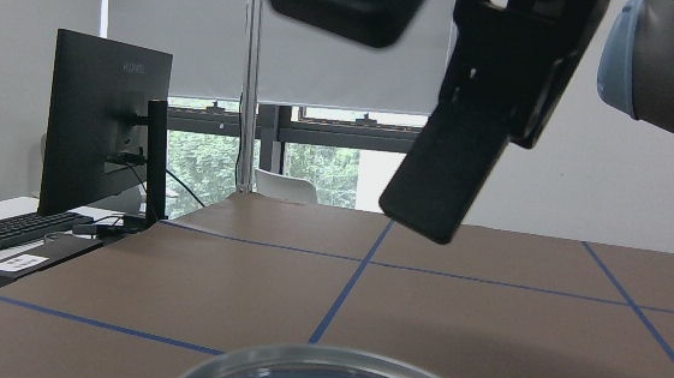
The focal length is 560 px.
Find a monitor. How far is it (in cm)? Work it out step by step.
Pixel: (109, 83)
Opposite edges: (102, 198), (114, 41)
Size in the image = √((114 - 102)² + (198 - 41)²) = 157 px
Physical size ≈ 31.2 cm
Distance from the camera = focal length × physical size / size in the image = 560 × 31.2 / 157 = 111.3 cm
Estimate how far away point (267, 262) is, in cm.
88.5
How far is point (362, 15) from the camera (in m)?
0.139
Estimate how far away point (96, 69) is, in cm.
102.9
